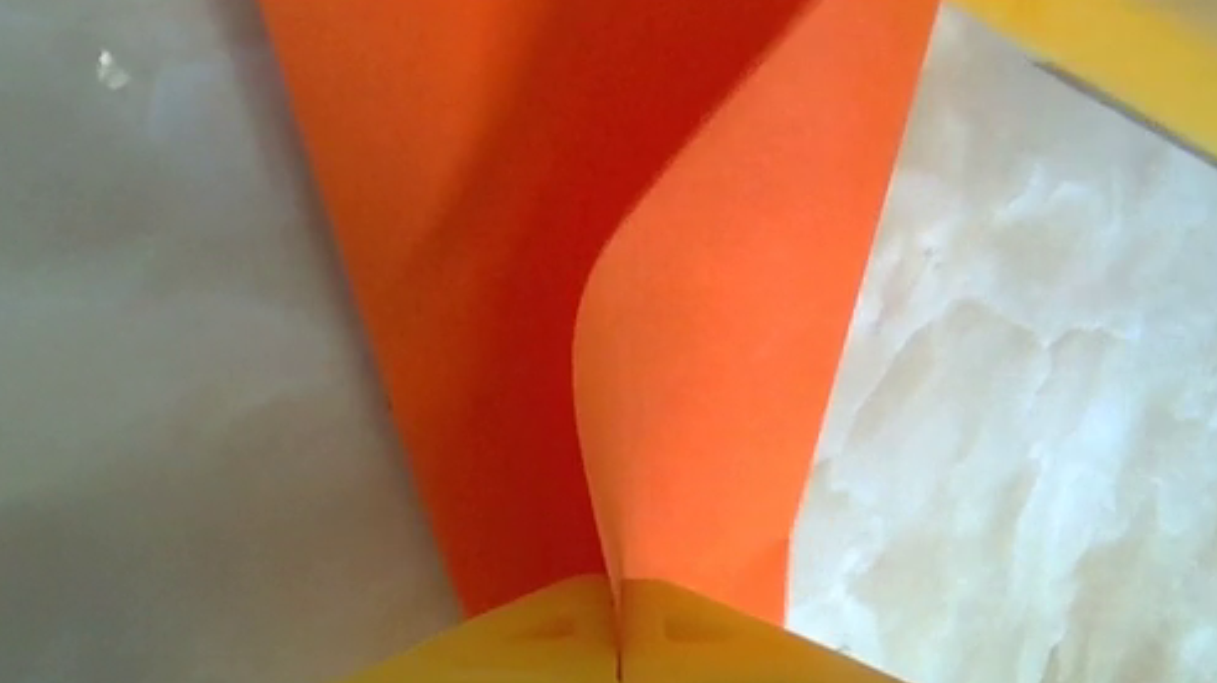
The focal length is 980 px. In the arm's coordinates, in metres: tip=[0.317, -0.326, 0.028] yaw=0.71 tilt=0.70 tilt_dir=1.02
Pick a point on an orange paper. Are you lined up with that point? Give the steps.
Orange paper: pixel (706, 357)
Where the gripper would land if lowered straight down: (569, 583)
Gap right in the image ≈ 0.018 m
Gap up in the image ≈ 0.020 m
Image right, in the arm's axes = (cos(yaw), sin(yaw)) = (cos(0.71), sin(0.71)) = (0.758, 0.652)
Image up, in the arm's axes = (-sin(yaw), cos(yaw)) = (-0.652, 0.758)
Move = gap right × image right + gap up × image up = 0.018 × (0.758, 0.652) + 0.020 × (-0.652, 0.758) = (0.001, 0.027) m
New position = tip + move = (0.317, -0.326) + (0.001, 0.027) = (0.318, -0.299) m
Length of the move = √(0.001² + 0.027²) = 0.027 m
Lined up (within 0.02 m)? 0.027 ≥ 0.02, so no
